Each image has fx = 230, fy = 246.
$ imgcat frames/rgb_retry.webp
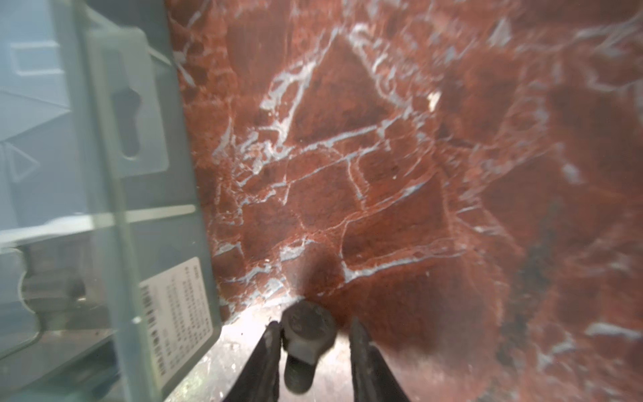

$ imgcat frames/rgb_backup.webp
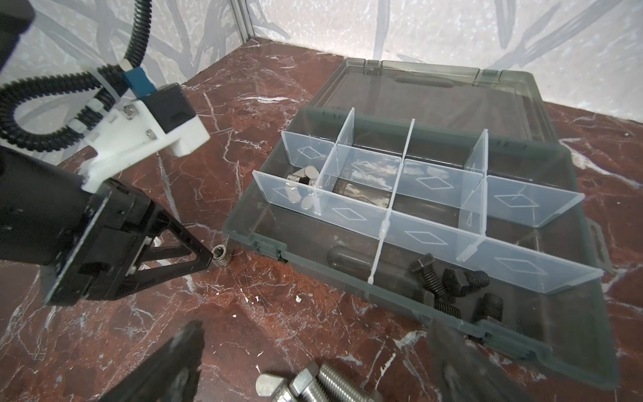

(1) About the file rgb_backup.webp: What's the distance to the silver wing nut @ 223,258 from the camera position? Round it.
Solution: Approximately 0.25 m.
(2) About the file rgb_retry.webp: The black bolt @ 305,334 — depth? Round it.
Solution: Roughly 0.09 m.
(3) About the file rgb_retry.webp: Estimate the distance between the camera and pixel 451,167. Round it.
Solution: It's 0.09 m away.
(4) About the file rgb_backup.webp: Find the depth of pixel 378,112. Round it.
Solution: I'd say 0.36 m.
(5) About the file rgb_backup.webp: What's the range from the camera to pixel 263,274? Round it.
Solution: Looks like 0.24 m.
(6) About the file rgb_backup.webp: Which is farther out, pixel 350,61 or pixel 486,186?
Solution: Probably pixel 350,61.
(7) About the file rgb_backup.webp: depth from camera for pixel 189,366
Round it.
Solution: It's 0.08 m away.
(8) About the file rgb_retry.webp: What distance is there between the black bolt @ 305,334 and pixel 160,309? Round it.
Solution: Estimated: 0.05 m.
